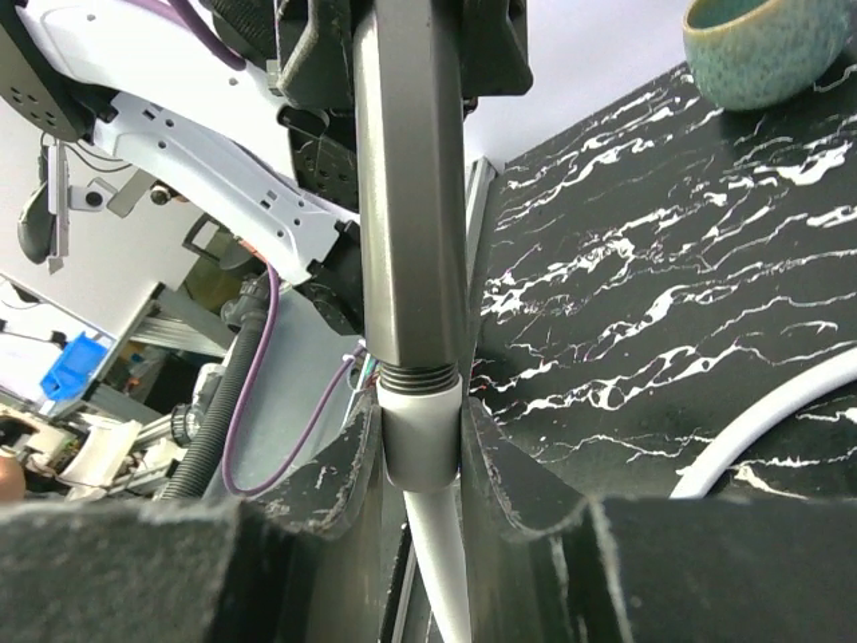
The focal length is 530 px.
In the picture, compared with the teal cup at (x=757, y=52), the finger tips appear lower.
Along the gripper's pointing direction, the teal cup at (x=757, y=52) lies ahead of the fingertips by 316 millimetres.
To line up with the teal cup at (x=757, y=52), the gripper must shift right.
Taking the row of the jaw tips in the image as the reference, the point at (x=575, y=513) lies below it.
